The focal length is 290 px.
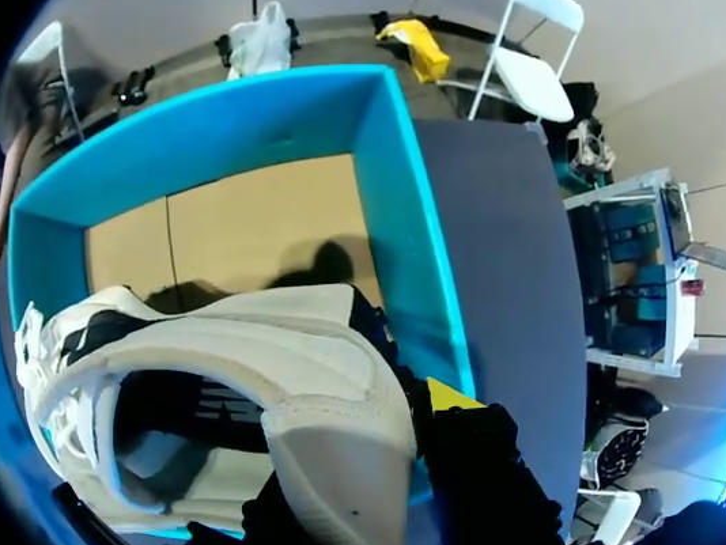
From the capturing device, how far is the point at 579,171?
1.16 meters

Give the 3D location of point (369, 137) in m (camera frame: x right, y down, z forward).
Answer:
(0.002, -0.112, 0.221)

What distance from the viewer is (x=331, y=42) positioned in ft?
3.67

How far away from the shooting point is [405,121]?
0.16m

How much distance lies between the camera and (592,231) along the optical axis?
975mm

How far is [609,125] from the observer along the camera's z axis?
1.26 m

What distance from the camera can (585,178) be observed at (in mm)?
1180

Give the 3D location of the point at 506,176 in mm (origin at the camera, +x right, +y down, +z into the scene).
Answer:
(192, -134, 340)

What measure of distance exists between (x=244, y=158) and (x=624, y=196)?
1.35 metres

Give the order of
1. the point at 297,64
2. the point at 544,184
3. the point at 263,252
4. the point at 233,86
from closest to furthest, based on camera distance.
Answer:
the point at 233,86, the point at 263,252, the point at 544,184, the point at 297,64

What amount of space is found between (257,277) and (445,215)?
218 millimetres

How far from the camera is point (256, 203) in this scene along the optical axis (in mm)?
270

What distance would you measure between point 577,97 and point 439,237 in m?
1.56

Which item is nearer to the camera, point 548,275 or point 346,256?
point 346,256

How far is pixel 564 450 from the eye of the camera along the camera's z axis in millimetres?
341

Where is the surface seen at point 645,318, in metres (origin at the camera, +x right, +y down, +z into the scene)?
(1.128, 0.191, 0.723)

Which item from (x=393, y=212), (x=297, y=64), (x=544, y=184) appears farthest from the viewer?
(x=297, y=64)

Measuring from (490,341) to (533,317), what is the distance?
0.260 ft

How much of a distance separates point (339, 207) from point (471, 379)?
20.5 centimetres

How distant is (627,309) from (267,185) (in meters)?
1.35

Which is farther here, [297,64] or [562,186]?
[562,186]

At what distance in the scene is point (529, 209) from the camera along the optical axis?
1.129ft

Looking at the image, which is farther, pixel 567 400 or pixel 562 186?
pixel 562 186
